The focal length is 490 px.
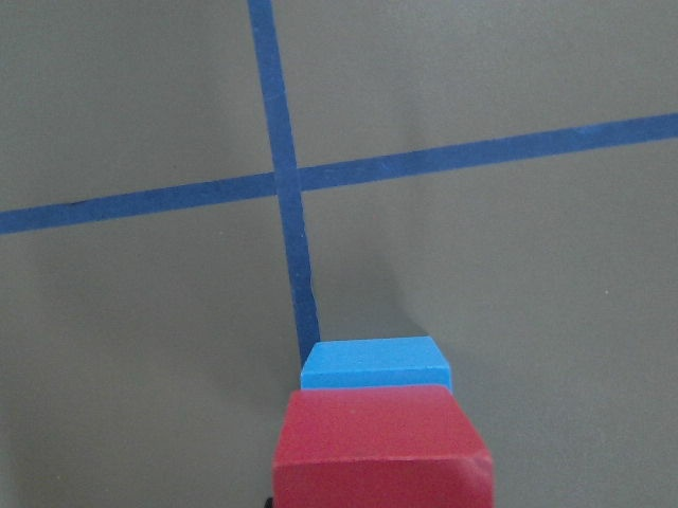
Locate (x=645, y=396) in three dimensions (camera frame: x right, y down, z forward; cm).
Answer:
(13.0, 6.0, 20.7)

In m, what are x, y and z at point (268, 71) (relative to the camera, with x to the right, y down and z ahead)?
(-0.030, -0.079, 0.210)

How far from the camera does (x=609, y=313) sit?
0.207 meters

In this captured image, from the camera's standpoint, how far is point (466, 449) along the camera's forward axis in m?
0.120

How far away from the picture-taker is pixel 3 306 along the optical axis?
0.731 ft

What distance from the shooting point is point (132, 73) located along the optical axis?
0.214 meters

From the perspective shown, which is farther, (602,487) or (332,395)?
(602,487)

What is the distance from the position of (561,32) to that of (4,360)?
0.283m

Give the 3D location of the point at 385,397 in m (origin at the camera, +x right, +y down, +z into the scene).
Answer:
(0.014, 0.043, 0.150)

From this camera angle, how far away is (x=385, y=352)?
18.7cm

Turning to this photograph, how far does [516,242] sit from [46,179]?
208mm

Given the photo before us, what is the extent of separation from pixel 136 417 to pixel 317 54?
0.588 ft

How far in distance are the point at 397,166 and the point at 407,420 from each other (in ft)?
0.366

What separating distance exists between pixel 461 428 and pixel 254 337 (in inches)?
4.41

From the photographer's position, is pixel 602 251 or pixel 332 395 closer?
pixel 332 395

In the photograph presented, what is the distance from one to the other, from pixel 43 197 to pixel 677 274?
275 millimetres

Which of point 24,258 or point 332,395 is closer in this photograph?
point 332,395

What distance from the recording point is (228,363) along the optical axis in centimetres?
21.8

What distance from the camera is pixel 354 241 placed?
0.212 meters

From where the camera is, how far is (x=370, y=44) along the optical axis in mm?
207

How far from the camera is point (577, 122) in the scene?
8.02 inches
